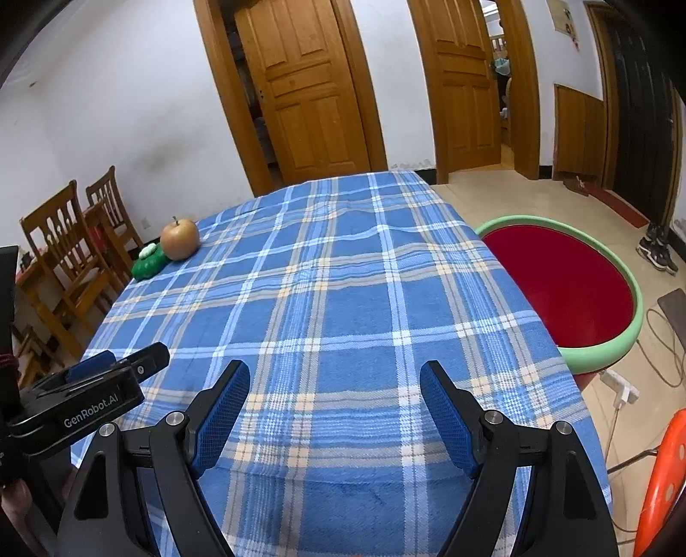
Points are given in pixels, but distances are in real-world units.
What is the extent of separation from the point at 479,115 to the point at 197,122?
2.227 metres

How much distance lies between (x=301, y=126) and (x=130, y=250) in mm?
1948

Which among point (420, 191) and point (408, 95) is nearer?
point (420, 191)

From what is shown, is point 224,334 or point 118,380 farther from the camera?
point 224,334

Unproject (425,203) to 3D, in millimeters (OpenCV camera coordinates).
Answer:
(122, -123, 336)

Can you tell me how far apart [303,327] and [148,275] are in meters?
0.331

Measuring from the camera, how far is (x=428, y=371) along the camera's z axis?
0.107 meters

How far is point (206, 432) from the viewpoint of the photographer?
0.224ft

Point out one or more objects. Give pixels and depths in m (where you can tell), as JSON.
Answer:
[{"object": "orange stool", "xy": [660, 480]}, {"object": "power strip", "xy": [620, 384]}, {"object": "apple", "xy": [179, 239], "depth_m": 0.350}]

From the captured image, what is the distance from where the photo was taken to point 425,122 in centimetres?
143.5

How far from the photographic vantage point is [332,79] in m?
1.435

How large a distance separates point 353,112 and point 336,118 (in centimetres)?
13.6

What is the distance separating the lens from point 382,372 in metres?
0.168

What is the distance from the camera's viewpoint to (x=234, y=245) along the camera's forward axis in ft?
1.205

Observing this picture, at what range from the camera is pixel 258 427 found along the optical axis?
0.500 ft

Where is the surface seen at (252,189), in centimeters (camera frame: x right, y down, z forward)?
(-61.9, -75.8, 177.5)

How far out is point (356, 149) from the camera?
1795 millimetres

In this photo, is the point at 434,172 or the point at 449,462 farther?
the point at 434,172
